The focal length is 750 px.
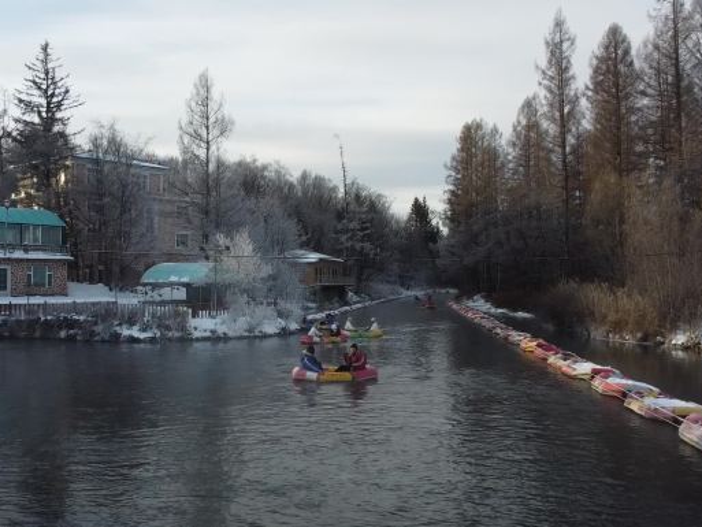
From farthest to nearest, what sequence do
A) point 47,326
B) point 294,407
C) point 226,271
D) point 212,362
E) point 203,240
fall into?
point 203,240
point 226,271
point 47,326
point 212,362
point 294,407

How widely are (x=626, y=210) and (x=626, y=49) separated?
1606 cm

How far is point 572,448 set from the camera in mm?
16505

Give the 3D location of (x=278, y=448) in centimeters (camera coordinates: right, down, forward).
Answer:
(-159, 403, 1624)

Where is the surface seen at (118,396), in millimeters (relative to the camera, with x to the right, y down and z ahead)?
(-7058, 4029, 22338)

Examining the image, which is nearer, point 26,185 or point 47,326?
point 47,326

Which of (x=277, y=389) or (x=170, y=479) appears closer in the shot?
(x=170, y=479)

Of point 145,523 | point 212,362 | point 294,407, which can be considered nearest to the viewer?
point 145,523

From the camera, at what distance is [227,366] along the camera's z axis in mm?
29545

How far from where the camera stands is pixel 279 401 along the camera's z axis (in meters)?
21.8

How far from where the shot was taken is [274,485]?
44.4 feet

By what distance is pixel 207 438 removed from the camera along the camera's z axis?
1705cm

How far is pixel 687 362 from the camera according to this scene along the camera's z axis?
3092cm

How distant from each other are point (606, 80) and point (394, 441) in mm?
46019

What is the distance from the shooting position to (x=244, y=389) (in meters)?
23.9

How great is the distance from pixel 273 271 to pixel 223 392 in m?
31.5

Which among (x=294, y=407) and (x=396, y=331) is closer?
(x=294, y=407)

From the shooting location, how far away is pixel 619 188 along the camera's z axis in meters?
52.0

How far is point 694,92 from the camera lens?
4859cm

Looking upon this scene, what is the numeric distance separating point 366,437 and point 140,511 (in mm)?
6596

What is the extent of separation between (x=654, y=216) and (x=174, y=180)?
44.6m

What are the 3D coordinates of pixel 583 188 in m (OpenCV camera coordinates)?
(18.83, -6.10, 61.56)

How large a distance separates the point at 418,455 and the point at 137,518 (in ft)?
21.0
